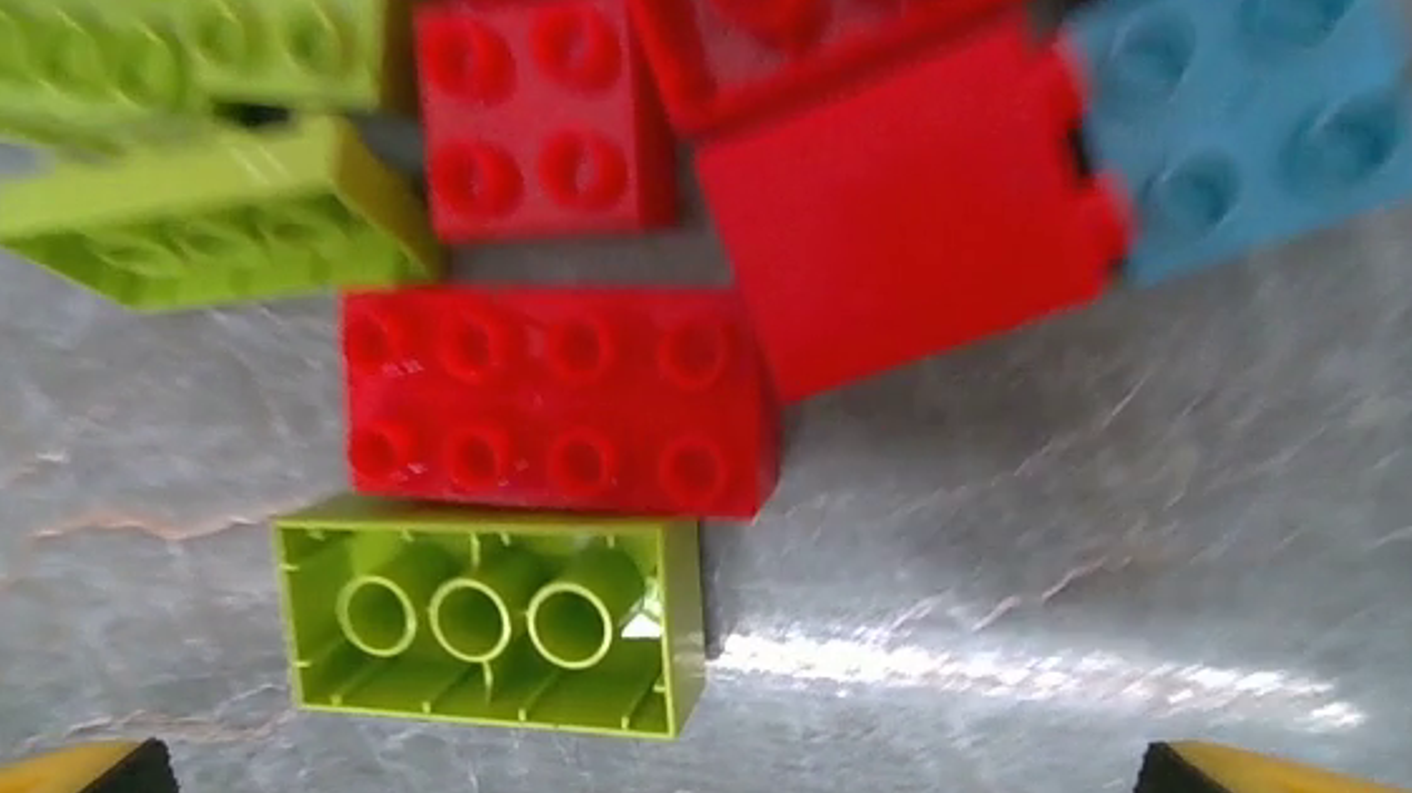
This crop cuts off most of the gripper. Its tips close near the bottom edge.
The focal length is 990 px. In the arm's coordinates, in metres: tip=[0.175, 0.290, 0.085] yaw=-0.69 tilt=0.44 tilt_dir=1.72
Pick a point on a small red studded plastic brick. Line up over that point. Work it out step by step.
Small red studded plastic brick: at (615, 401)
Spot straight below the gripper: (792, 578)
Gap right in the image: about -0.021 m
Gap up in the image: about 0.030 m
Image right, in the arm's axes = (cos(yaw), sin(yaw)) = (cos(-0.69), sin(-0.69)) = (0.771, -0.637)
Image up, in the arm's axes = (-sin(yaw), cos(yaw)) = (0.637, 0.771)
Move = gap right * image right + gap up * image up = -0.021 * (0.771, -0.637) + 0.030 * (0.637, 0.771) = (0.003, 0.037) m
Target = tip + move = (0.175, 0.290) + (0.003, 0.037) = (0.178, 0.327) m
Distance to move = sqrt(0.003^2 + 0.037^2) = 0.037 m
Lined up already (within 0.02 m)? 0.037 >= 0.02, so no
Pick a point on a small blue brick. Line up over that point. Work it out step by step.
Small blue brick: at (1257, 112)
Spot straight below the gripper: (792, 578)
Gap right in the image: about 0.056 m
Gap up in the image: about 0.066 m
Image right, in the arm's axes = (cos(yaw), sin(yaw)) = (cos(-0.69), sin(-0.69)) = (0.771, -0.637)
Image up, in the arm's axes = (-sin(yaw), cos(yaw)) = (0.637, 0.771)
Move = gap right * image right + gap up * image up = 0.056 * (0.771, -0.637) + 0.066 * (0.637, 0.771) = (0.085, 0.015) m
Target = tip + move = (0.175, 0.290) + (0.085, 0.015) = (0.260, 0.305) m
Distance to move = sqrt(0.085^2 + 0.015^2) = 0.086 m
Lined up already (within 0.02 m)? 0.086 >= 0.02, so no
